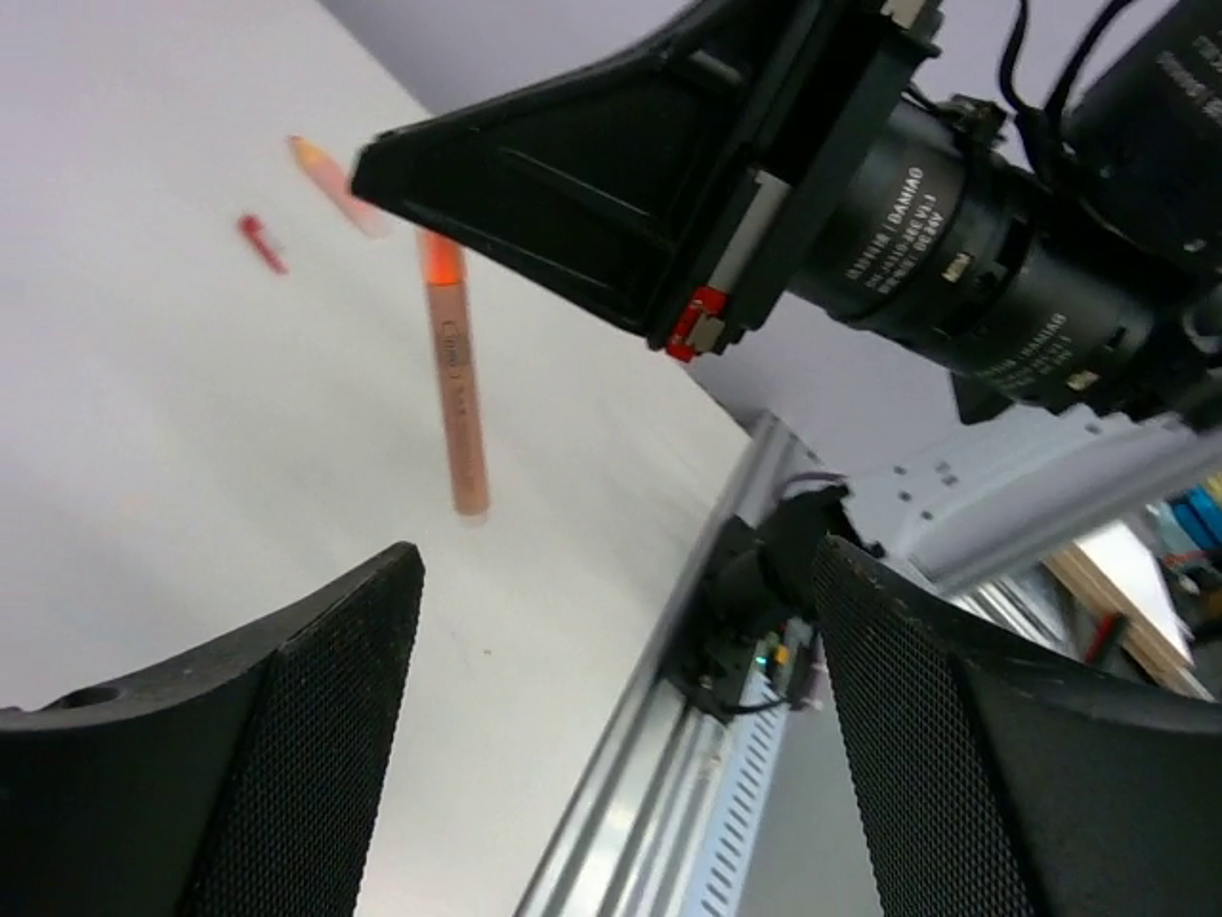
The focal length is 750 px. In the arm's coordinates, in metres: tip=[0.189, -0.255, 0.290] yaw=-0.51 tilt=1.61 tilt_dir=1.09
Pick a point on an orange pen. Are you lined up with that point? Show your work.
Orange pen: at (443, 266)
Going straight down, the gripper lands at: (238, 871)
Gap right in the picture ≈ -0.044 m, after correcting for the viewing angle (in raw pixels, the point is right of the landing spot)
Gap up in the picture ≈ 0.089 m
Picture right, in the arm's axes = (cos(yaw), sin(yaw)) = (cos(-0.51), sin(-0.51)) = (0.873, -0.488)
Picture up, in the arm's axes = (-sin(yaw), cos(yaw)) = (0.488, 0.873)
Move = gap right · picture right + gap up · picture up = -0.044 · (0.873, -0.488) + 0.089 · (0.488, 0.873) = (0.005, 0.099) m
Goal = tip + move = (0.189, -0.255) + (0.005, 0.099) = (0.194, -0.156) m
Length of the move = √(0.005² + 0.099²) = 0.099 m
Lined up (within 0.02 m)? 0.099 ≥ 0.02, so no
